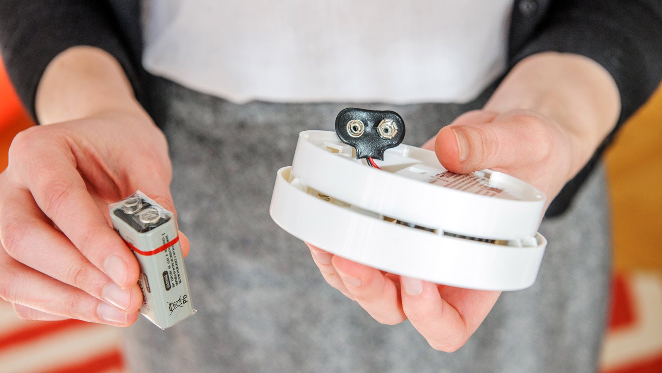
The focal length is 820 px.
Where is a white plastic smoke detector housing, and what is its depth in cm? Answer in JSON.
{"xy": [412, 214], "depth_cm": 28.5}
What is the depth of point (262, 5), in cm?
43.0
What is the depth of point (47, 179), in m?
0.303
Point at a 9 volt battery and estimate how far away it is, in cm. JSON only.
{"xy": [155, 258], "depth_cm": 29.4}
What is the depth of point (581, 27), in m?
0.433
